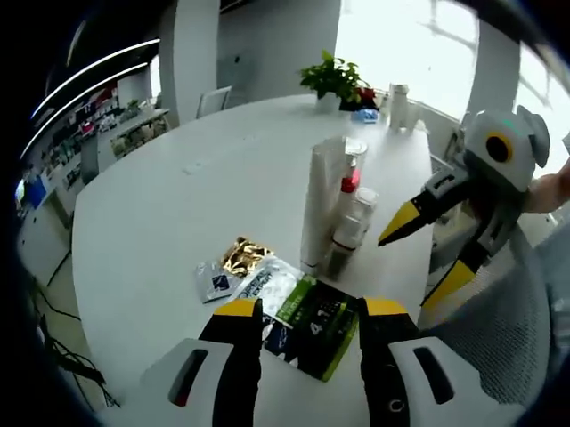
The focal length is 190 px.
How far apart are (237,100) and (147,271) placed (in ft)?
10.370

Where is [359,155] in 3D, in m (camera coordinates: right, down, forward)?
(0.056, -0.062, 0.173)

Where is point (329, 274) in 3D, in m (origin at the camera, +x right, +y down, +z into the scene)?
(0.035, 0.072, 0.233)

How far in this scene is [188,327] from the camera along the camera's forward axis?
177 mm

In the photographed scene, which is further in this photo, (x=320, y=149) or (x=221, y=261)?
(x=221, y=261)

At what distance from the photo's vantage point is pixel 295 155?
501mm

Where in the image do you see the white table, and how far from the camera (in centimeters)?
(178, 178), 40.3 centimeters

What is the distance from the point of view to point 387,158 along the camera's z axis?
0.544 meters

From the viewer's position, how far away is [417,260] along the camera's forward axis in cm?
27.2

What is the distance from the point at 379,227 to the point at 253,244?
0.723 feet

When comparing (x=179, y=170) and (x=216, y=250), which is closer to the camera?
(x=216, y=250)

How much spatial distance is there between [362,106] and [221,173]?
1022 millimetres

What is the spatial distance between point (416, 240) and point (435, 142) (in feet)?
7.197

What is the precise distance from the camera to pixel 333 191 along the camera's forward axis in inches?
6.26

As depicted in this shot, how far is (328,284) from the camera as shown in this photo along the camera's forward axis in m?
0.241

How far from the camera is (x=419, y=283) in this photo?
24.1 cm

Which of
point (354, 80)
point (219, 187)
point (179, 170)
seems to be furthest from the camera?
point (354, 80)

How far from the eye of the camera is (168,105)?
1700mm
